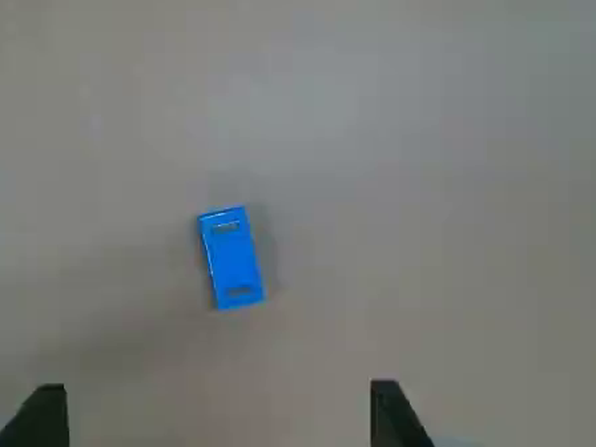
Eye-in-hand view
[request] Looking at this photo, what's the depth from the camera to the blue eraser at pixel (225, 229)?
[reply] 56.1 cm from the camera.
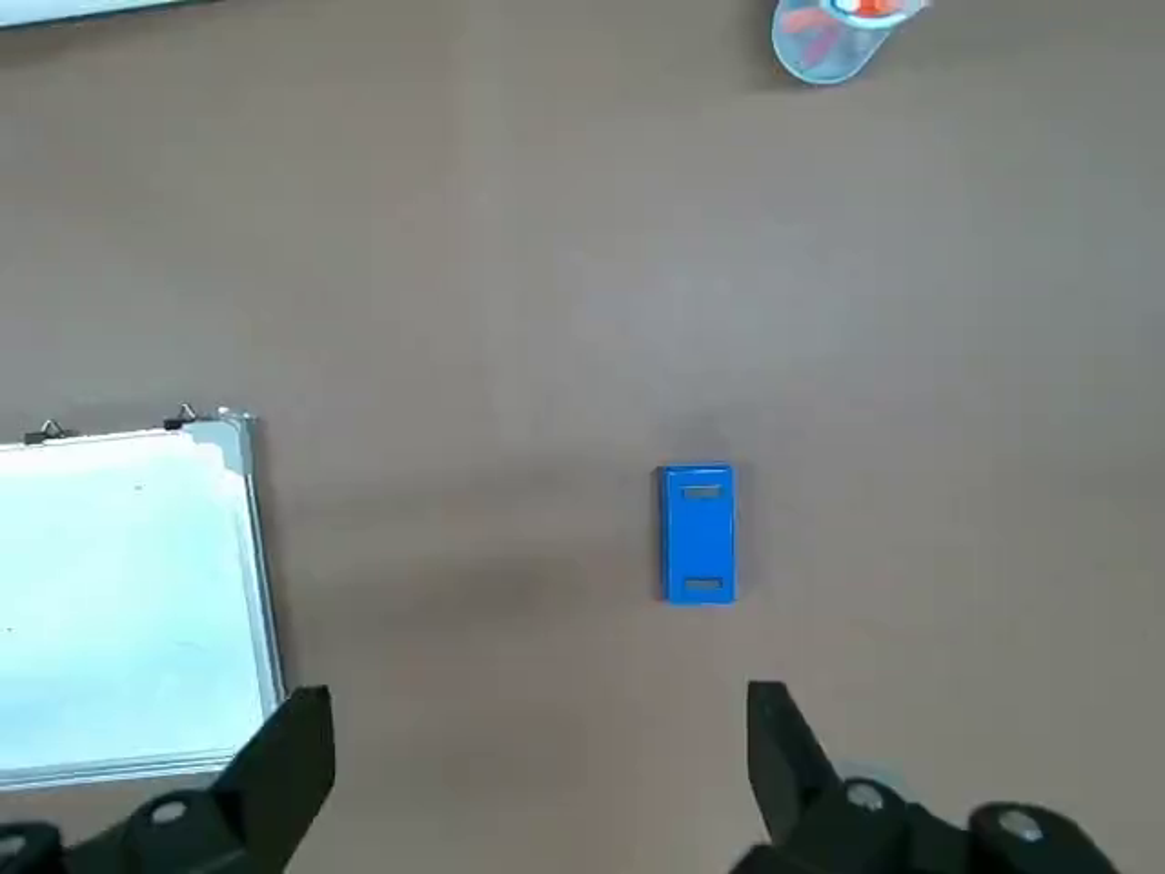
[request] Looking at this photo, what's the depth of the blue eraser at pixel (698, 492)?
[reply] 53.8 cm from the camera.
